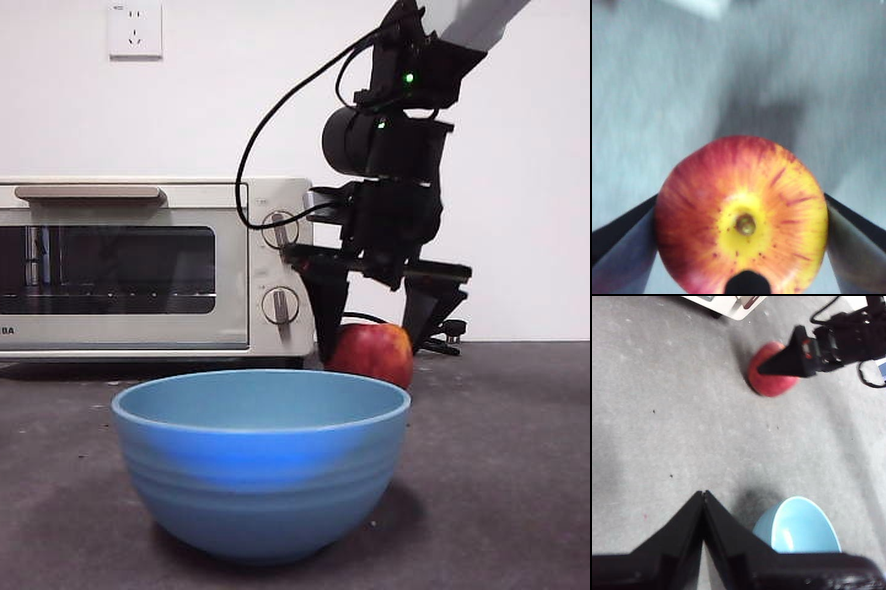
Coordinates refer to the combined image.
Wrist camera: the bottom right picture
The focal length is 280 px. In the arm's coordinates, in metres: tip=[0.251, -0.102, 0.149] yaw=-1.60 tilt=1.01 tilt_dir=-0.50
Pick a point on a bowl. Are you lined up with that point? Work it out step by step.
Bowl: pixel (801, 525)
Where the gripper would land if lowered straight down: (602, 549)
Gap right in the picture ≈ 0.236 m
Gap up in the picture ≈ 0.043 m
Picture right, in the arm's axes = (cos(yaw), sin(yaw)) = (cos(-1.60), sin(-1.60)) = (-0.029, -1.000)
Picture up, in the arm's axes = (-sin(yaw), cos(yaw)) = (1.000, -0.029)
Move = gap right · picture right + gap up · picture up = 0.236 · (-0.029, -1.000) + 0.043 · (1.000, -0.029) = (0.036, -0.237) m
Target = tip + move = (0.251, -0.102) + (0.036, -0.237) = (0.287, -0.339) m
Distance to move = √(0.036² + (-0.237)²) = 0.240 m
Lined up (within 0.02 m)? 0.240 ≥ 0.02, so no
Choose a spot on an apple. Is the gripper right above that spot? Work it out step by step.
Apple: pixel (766, 387)
Where the gripper would land if lowered straight down: (602, 549)
Gap right in the picture ≈ 0.192 m
Gap up in the picture ≈ 0.235 m
Picture right, in the arm's axes = (cos(yaw), sin(yaw)) = (cos(-1.60), sin(-1.60)) = (-0.029, -1.000)
Picture up, in the arm's axes = (-sin(yaw), cos(yaw)) = (1.000, -0.029)
Move = gap right · picture right + gap up · picture up = 0.192 · (-0.029, -1.000) + 0.235 · (1.000, -0.029) = (0.229, -0.199) m
Target = tip + move = (0.251, -0.102) + (0.229, -0.199) = (0.480, -0.301) m
Distance to move = √(0.229² + (-0.199)²) = 0.303 m
Lined up (within 0.02 m)? 0.303 ≥ 0.02, so no
